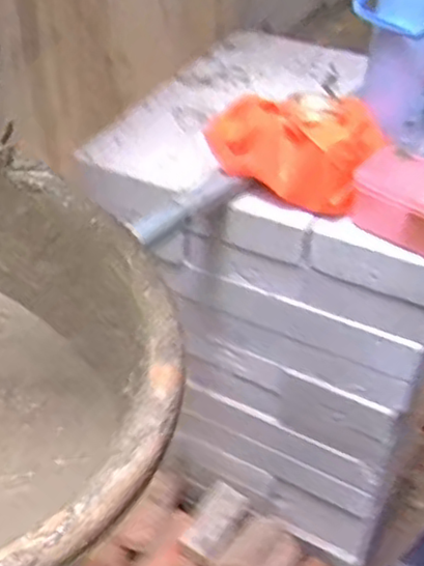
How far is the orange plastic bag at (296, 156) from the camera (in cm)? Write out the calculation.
Opposite edges: (205, 139), (389, 140)
Physical size ≈ 27.3 cm
Size in the image = √((389 - 205)² + (140 - 139)²) = 184 px
Focal length ≈ 720 px
Distance = focal length · physical size / size in the image = 720 · 27.3 / 184 = 106.8 cm
